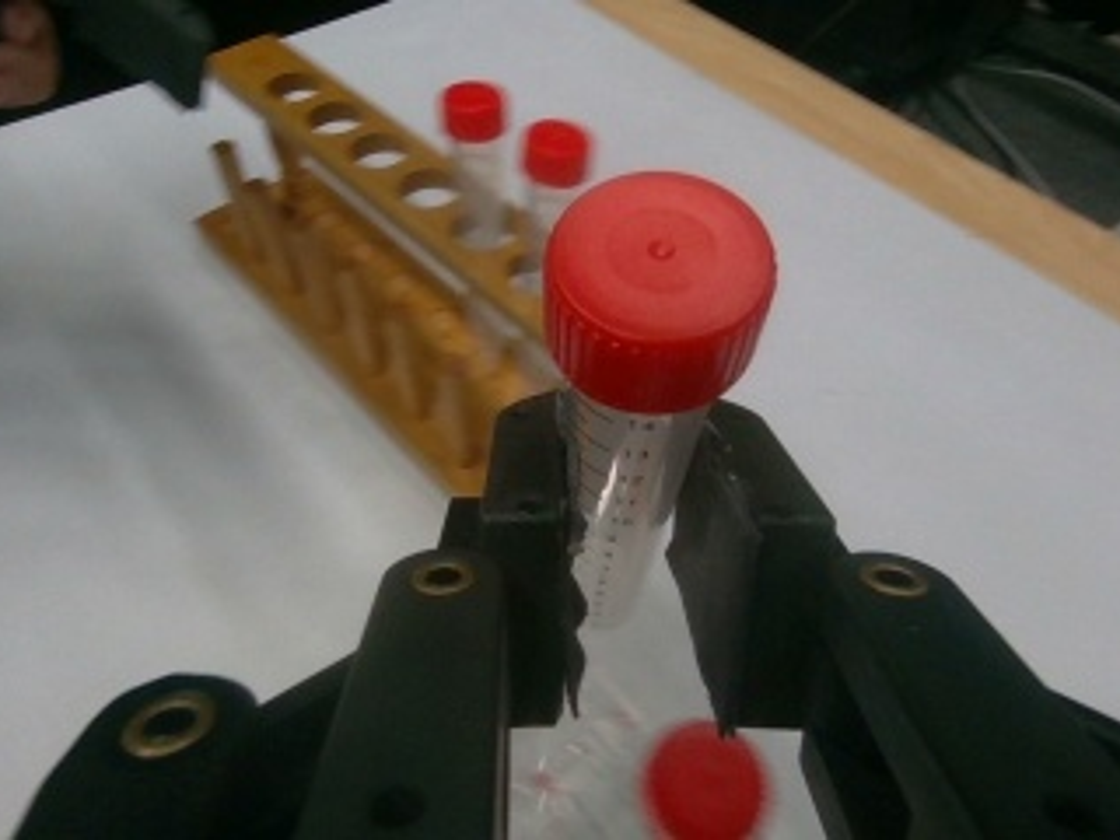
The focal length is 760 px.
### How much is the width of the wide red screw cap at pixel x=474, y=110? A rough figure will do. Don't use digits.
Two centimetres

